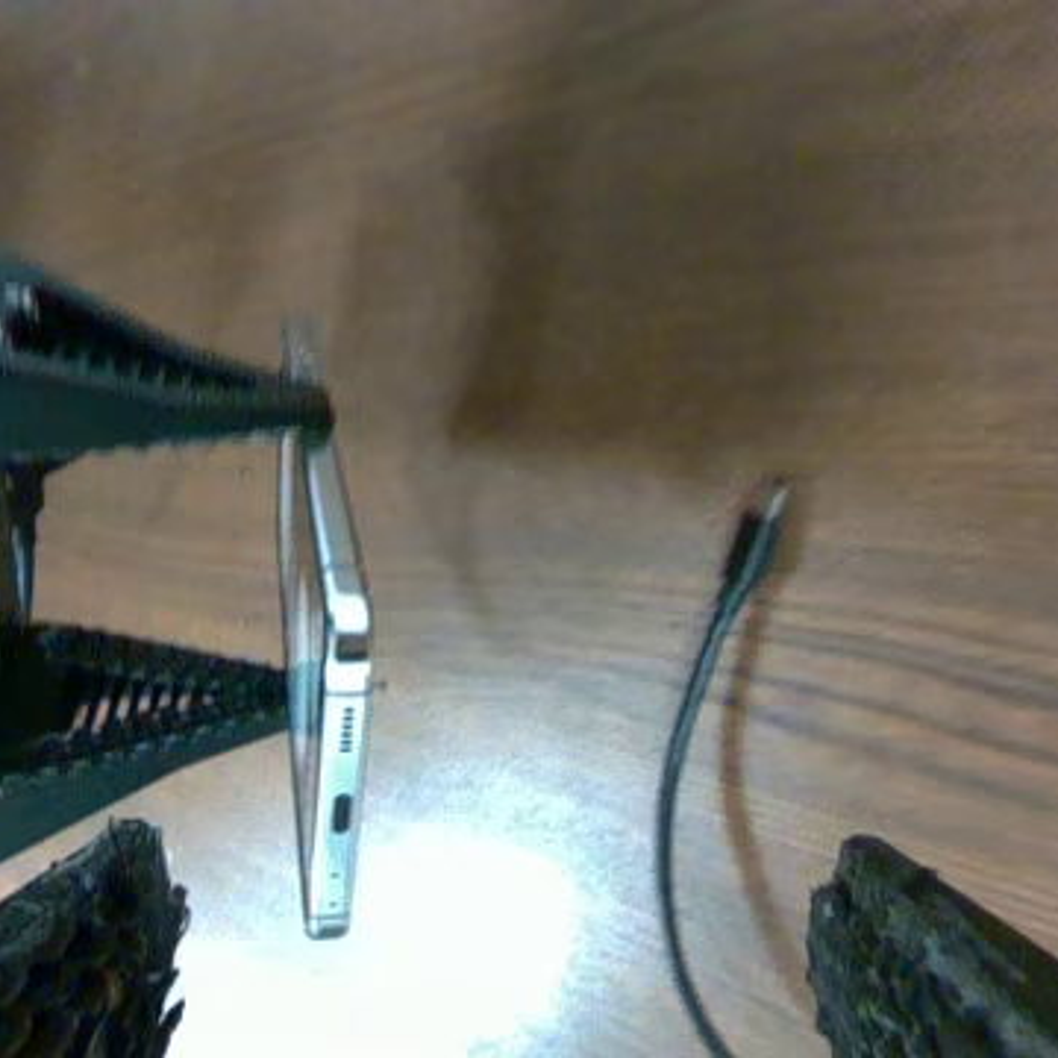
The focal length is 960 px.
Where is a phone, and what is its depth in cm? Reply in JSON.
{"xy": [321, 571], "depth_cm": 15.2}
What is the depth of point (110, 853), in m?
0.083
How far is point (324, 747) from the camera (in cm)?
14.4
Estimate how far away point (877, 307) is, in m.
0.212
